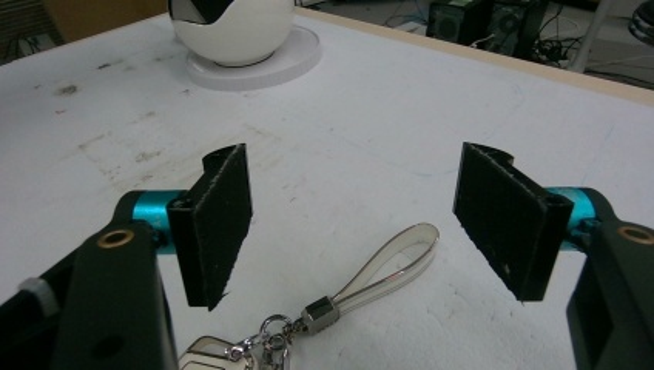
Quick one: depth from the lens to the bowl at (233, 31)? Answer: The image puts the bowl at (233, 31) at a depth of 33.2 centimeters.
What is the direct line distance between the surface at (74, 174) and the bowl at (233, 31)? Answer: The real-world distance between the surface at (74, 174) and the bowl at (233, 31) is approximately 19.5 centimeters.
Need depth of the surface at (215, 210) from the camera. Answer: From the viewpoint of this photo, the surface at (215, 210) is 8.4 centimeters away.
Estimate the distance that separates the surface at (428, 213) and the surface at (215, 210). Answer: The distance of the surface at (428, 213) from the surface at (215, 210) is about 16.8 centimeters.
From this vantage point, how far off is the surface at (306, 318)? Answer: In camera coordinates, the surface at (306, 318) has a depth of 16.4 centimeters.
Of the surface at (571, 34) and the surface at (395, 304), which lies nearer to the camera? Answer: For the surface at (571, 34) versus the surface at (395, 304), closer to the camera is the surface at (395, 304).
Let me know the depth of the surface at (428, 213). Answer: The surface at (428, 213) lies at roughly 22.2 centimeters from the camera.
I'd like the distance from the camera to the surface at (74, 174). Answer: In this image, the depth of the surface at (74, 174) is roughly 28.4 centimeters.
